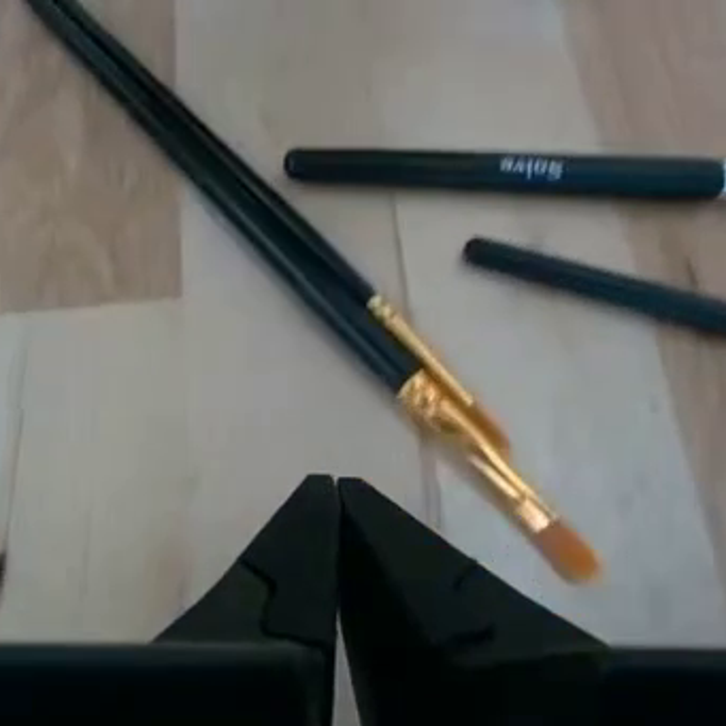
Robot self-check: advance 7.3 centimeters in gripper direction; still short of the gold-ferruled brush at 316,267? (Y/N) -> N.
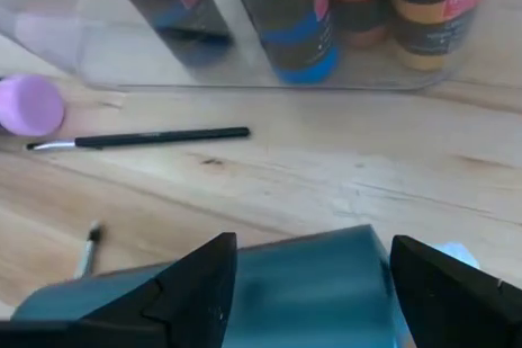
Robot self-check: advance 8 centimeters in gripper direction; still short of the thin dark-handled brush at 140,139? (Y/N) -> Y.
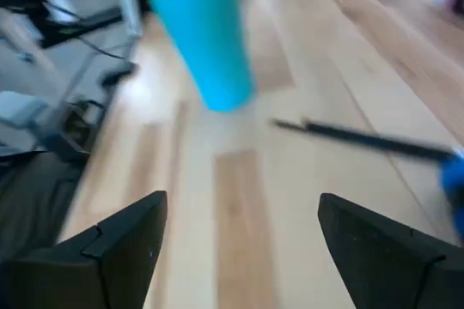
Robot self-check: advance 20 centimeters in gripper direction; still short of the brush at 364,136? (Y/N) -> N.
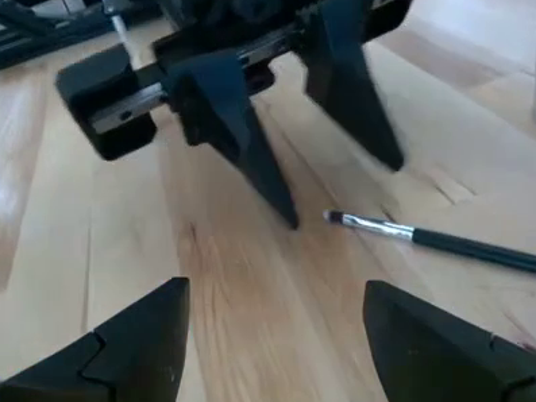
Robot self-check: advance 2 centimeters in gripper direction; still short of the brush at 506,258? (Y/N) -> Y.
